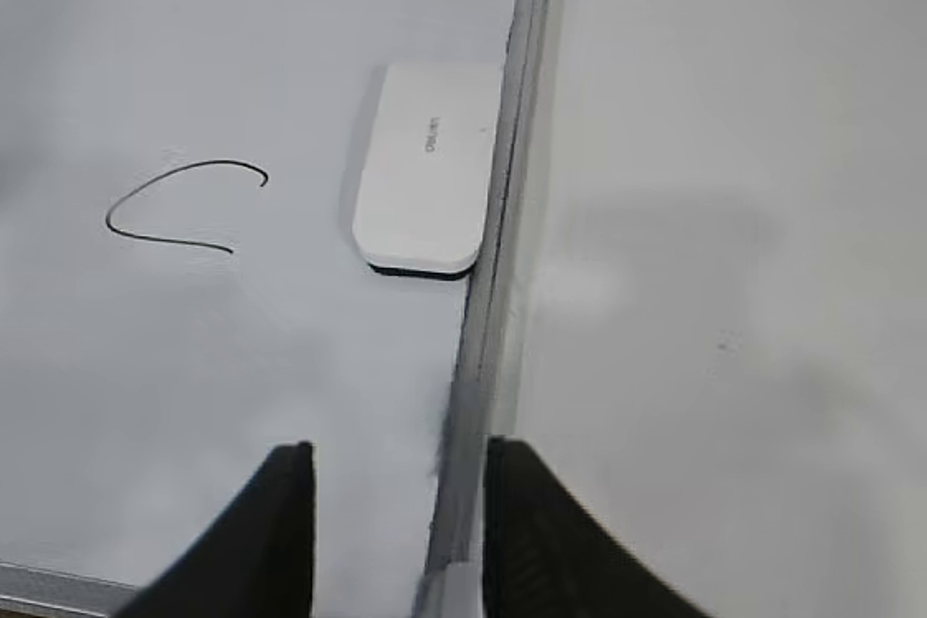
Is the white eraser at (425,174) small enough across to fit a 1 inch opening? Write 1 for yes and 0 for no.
0
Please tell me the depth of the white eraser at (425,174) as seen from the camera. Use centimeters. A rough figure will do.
I'd estimate 39 centimeters.
